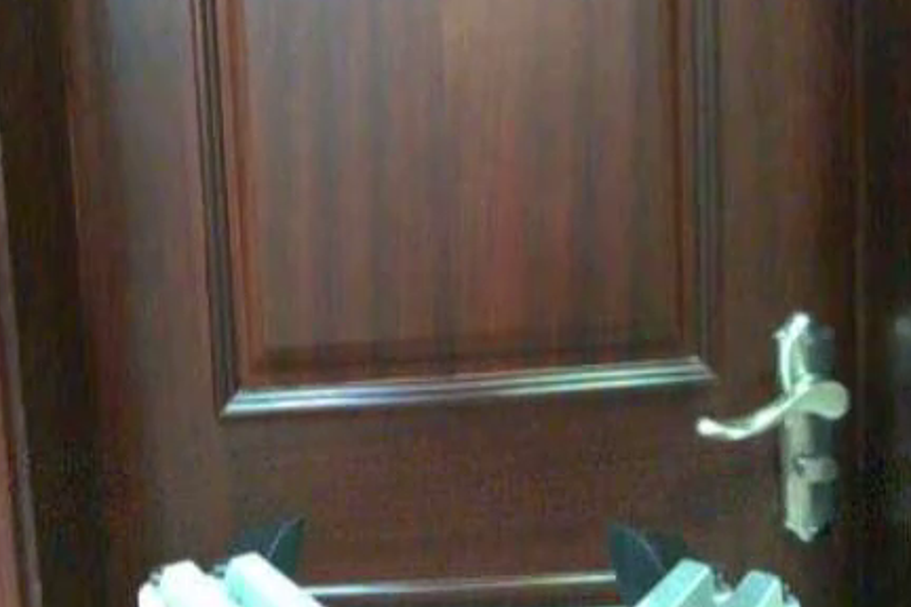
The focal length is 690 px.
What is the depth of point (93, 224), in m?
0.605
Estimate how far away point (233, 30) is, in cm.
59.8
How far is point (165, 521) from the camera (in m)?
0.616
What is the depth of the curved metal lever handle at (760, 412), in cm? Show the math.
Real span ≈ 11.8 cm
Edges: (695, 426), (848, 394)
Apparent span = √((848 - 695)² + (426 - 394)²) = 156 px
Depth = focal length · real span / apparent span = 690 · 11.8 / 156 = 52.2 cm
